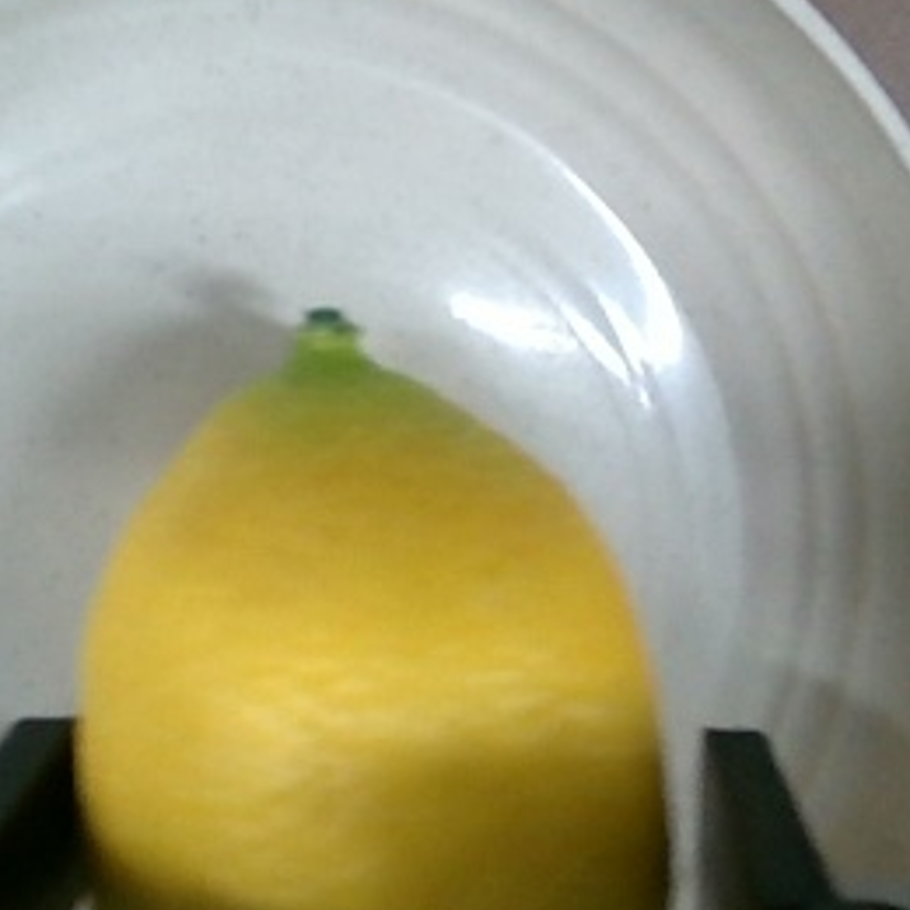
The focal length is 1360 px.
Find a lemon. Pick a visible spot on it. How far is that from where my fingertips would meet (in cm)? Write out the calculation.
Where the fingertips would meet: pixel (391, 818), depth: about 16.4 cm
Lemon: pixel (369, 729), depth: about 12.4 cm
Forward = object depth - fingertip depth = 12.4 - 16.4 = -4.0 cm
Right of the fingertips: about 0.1 cm
Down from the fingertips: about -2.4 cm
Total distance = sqrt(forward^2 + right^2 + down^2) = sqrt((-4.0)^2 + 0.1^2 + (-2.4)^2) = 4.7 cm
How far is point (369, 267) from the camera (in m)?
0.170
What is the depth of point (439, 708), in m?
0.125
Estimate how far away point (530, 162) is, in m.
0.171
